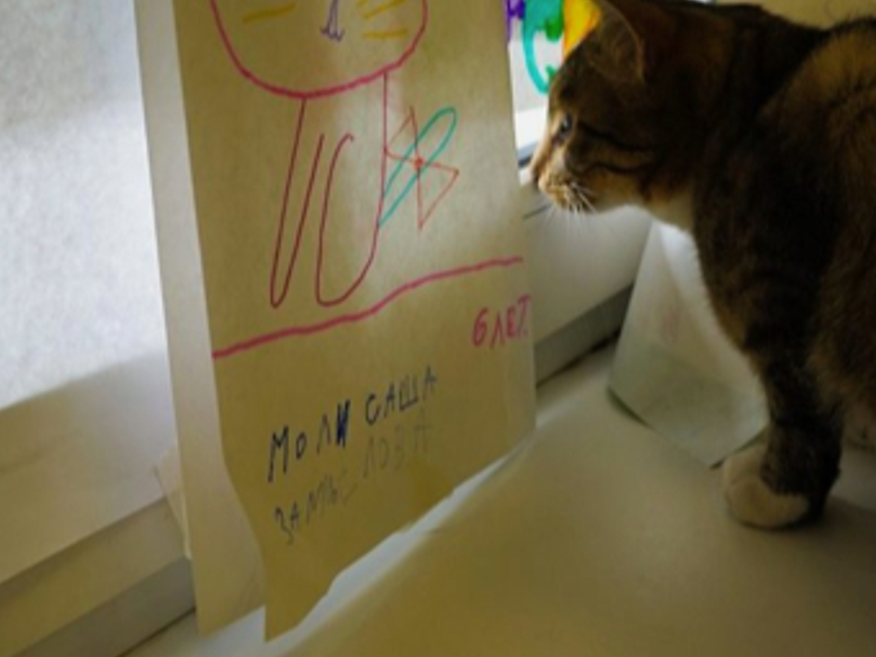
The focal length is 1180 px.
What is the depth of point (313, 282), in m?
0.31
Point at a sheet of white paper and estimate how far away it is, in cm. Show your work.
Position in the image: (684, 356)
Opposite edges: (647, 235), (717, 462)
Span in pixels = √((717 - 647)² + (462 - 235)²) = 238 px
Real span ≈ 9.0 cm
Depth = focal length · real span / span in pixels = 1180 · 9.0 / 238 = 44.6 cm
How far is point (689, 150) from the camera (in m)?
0.42
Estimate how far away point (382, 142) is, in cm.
33.4
